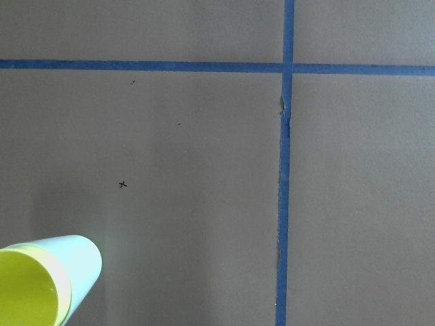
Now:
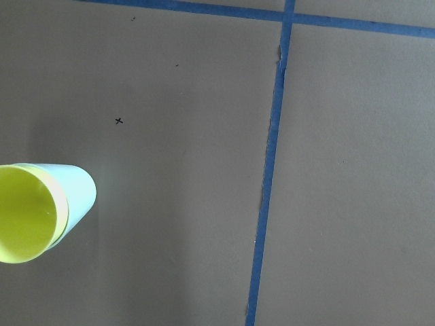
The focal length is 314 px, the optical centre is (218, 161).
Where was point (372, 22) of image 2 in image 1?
[374, 66]
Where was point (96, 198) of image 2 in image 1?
[102, 268]
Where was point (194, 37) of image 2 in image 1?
[195, 95]
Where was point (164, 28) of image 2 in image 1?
[164, 89]
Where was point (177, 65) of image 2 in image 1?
[179, 123]
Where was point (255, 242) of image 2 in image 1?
[275, 304]
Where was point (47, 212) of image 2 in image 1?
[51, 288]
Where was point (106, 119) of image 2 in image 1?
[109, 183]
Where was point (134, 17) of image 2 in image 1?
[133, 81]
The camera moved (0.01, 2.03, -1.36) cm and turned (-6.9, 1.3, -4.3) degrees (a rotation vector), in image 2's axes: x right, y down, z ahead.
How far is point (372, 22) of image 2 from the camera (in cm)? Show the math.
Match in image 1: (374, 66)
Lens distortion: small
Without the rotation = (374, 66) rotated by (6.9, -1.3, 4.3) degrees = (380, 37)
Shift in y = 37 − 22 = 15 px
Pixels from centre = 37 − 161 = -124 px
Depth = (focal length × move down − pixels from centre × move ahead) / shift = (314 × 2.03 − (-124) × (-1.36)) / 15 = (637.42 − 168.64) / 15 = 468.78 / 15 = 31.3 cm
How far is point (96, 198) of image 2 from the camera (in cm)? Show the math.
Match in image 1: (102, 268)
Lens distortion: small
Without the rotation = (102, 268) rotated by (6.9, -1.3, 4.3) degrees = (91, 219)
Shift in y = 219 − 198 = 21 px
Pixels from centre = 219 − 161 = 58 px
Depth = (focal length × move down − pixels from centre × move ahead) / shift = (314 × 2.03 − 58 × (-1.36)) / 21 = (637.42 − (-78.88)) / 21 = 716.3 / 21 = 34.1 cm
